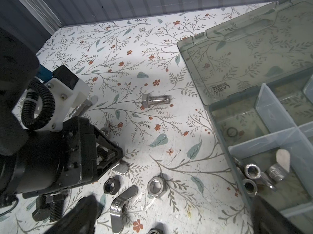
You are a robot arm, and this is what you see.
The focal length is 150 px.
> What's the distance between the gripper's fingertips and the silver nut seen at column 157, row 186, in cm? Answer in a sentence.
The gap from the gripper tips to the silver nut seen at column 157, row 186 is around 13.5 cm.
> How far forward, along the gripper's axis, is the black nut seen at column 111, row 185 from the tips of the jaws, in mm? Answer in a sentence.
The forward distance from the fingertips along the gripper's pointing direction to the black nut seen at column 111, row 185 is 110 mm.
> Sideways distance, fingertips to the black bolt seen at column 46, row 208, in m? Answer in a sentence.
The sideways correction needed to align the end effector with the black bolt seen at column 46, row 208 is 0.191 m to the left.
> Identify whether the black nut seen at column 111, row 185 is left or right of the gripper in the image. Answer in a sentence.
From the hand's current position, the black nut seen at column 111, row 185 is to the left.
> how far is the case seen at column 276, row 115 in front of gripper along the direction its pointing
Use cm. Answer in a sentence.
Ignoring sideways offset, the case seen at column 276, row 115 is ahead of the fingertips along the gripper's pointing direction by 10.5 cm.
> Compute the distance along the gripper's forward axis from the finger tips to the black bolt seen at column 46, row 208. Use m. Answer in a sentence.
The along-axis distance from the fingertips to the black bolt seen at column 46, row 208 works out to 0.090 m.
